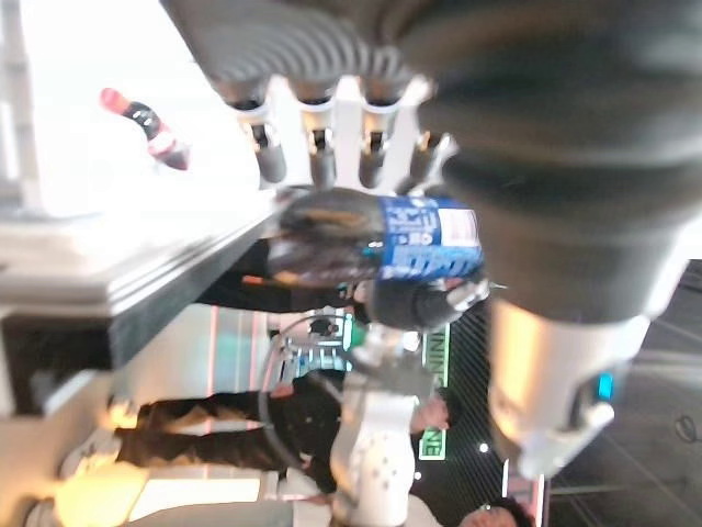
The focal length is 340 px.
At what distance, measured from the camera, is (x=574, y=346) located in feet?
0.243

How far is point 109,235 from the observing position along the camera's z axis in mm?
205

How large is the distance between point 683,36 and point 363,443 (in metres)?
0.260

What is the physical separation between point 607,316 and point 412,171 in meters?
0.127

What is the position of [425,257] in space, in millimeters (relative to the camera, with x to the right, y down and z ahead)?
(43, -16, 217)

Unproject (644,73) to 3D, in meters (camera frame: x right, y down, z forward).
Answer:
(0.033, -0.024, 0.040)

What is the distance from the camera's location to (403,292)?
0.806 ft

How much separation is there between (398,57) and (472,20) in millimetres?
21

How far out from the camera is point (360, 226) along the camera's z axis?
200 millimetres

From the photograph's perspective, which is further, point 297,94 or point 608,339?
point 297,94

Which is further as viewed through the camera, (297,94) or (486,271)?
(297,94)

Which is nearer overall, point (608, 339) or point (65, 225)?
point (608, 339)

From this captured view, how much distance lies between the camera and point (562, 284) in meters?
0.065

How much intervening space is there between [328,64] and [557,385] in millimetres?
90

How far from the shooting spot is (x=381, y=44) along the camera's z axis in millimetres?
62

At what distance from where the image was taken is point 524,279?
0.226 ft

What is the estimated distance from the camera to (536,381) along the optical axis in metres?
0.085

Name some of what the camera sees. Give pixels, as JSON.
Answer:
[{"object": "red cap", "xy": [113, 100]}]
